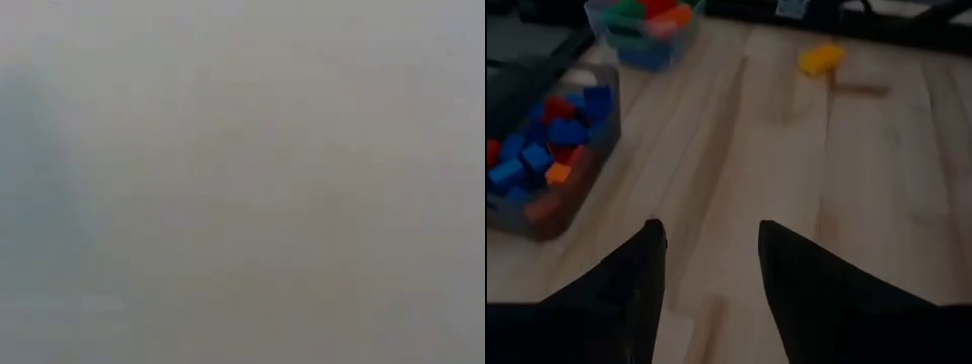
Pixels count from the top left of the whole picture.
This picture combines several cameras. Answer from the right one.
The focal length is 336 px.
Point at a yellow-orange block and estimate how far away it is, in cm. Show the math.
Pixel: (820, 59)
Opposite edges: (816, 48), (827, 72)
Apparent span = √((827 − 816)² + (72 − 48)²) = 26 px
Physical span ≈ 4.1 cm
Distance = focal length × physical span ÷ apparent span = 336 × 4.1 ÷ 26 = 53.0 cm
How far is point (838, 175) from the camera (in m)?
0.382
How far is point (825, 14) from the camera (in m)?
0.575
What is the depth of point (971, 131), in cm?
43.1
